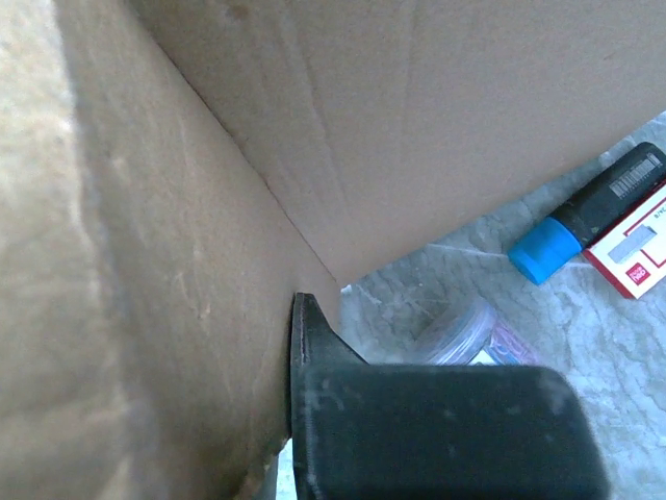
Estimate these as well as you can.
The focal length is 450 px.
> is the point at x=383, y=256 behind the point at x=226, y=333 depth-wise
Yes
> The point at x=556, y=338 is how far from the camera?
10.9in
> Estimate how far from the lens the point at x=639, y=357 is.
10.7in
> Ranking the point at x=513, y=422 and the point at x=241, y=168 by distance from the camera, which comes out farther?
The point at x=241, y=168
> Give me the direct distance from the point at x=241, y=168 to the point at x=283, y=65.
1.1in
